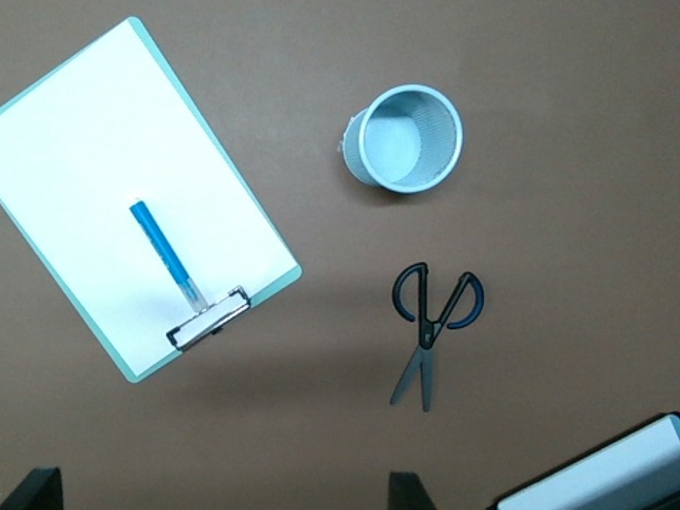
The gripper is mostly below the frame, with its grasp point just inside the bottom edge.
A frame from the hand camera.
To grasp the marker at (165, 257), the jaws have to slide left.
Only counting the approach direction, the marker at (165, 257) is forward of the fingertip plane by 410 millimetres.
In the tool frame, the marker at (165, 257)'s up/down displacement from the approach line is 41 millimetres up.
